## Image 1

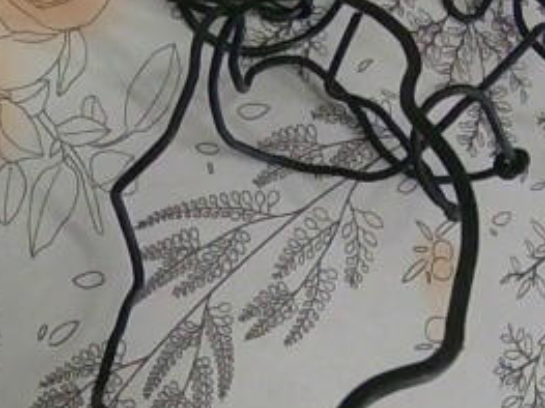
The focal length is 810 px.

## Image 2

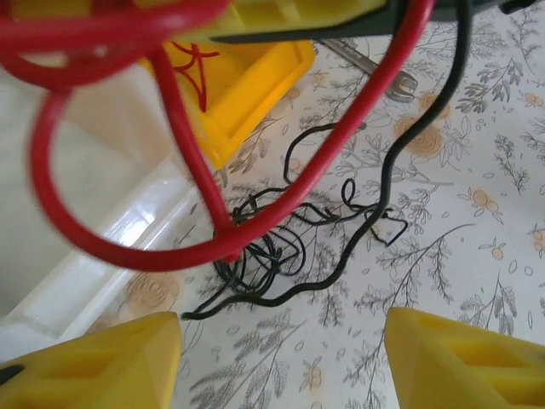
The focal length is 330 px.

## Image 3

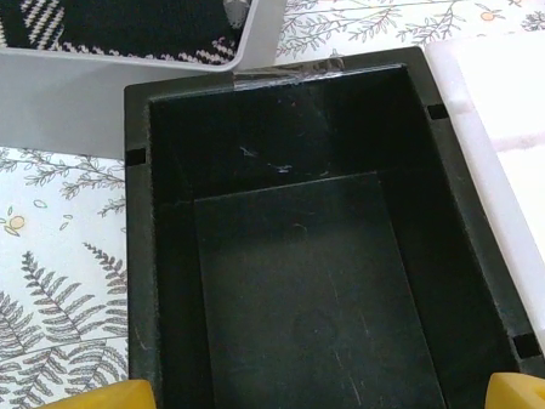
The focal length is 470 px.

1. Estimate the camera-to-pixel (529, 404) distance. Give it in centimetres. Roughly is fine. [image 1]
Approx. 17 centimeters.
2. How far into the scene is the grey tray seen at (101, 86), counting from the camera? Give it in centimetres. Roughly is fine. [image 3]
Approx. 21 centimeters.
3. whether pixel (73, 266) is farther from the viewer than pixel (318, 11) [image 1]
No.
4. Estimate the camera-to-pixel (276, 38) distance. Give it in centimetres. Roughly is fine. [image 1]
Approx. 17 centimeters.
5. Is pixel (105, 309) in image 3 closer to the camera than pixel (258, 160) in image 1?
No.
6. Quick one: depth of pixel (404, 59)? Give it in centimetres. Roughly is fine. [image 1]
Approx. 18 centimeters.
